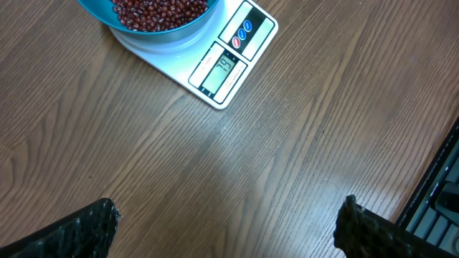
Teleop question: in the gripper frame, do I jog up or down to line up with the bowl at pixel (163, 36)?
up

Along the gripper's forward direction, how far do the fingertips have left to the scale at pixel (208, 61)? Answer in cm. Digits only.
24.8

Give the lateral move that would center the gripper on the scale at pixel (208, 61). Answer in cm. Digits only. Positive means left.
2.9

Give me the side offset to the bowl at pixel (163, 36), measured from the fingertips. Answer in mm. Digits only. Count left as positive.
69

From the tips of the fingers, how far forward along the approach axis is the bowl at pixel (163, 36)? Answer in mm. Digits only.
186

